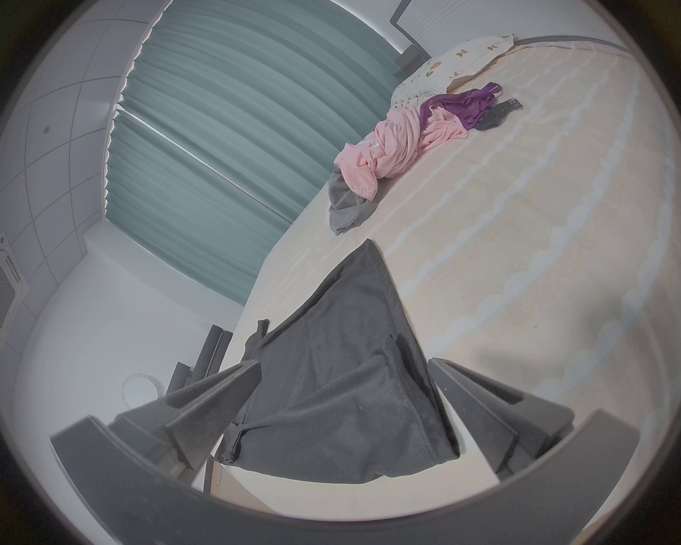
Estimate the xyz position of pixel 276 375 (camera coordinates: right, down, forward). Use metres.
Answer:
(-0.126, 0.203, 0.324)

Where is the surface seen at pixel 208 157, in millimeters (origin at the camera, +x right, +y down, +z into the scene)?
(-1166, -1018, 1234)

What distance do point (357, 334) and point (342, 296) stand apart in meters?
0.077

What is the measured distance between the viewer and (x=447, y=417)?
10.0 centimetres

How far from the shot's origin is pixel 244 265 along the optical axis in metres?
2.095

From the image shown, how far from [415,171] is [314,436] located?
1.488 ft

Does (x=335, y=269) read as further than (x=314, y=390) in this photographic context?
Yes

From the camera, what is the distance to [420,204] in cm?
25.5

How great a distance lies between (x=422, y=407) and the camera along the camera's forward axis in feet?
0.379

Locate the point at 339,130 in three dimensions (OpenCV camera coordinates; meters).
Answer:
(-0.007, -1.091, 1.199)

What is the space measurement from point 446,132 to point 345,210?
0.267 metres

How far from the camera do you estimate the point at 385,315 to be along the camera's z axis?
200mm

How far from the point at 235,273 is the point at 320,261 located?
7.153 feet

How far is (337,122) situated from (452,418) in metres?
1.636

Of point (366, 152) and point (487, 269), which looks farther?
point (366, 152)

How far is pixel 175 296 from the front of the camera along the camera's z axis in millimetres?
1872

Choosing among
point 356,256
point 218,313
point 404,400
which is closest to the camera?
point 404,400

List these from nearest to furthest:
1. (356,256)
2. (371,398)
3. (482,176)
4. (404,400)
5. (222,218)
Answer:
1. (404,400)
2. (371,398)
3. (482,176)
4. (356,256)
5. (222,218)

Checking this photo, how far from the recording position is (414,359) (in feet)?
0.482

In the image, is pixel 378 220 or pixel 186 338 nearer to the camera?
pixel 378 220

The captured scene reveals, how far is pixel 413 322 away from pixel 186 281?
2.873m

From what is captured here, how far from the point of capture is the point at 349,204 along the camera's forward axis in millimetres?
390

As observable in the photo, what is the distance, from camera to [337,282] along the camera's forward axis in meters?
0.312
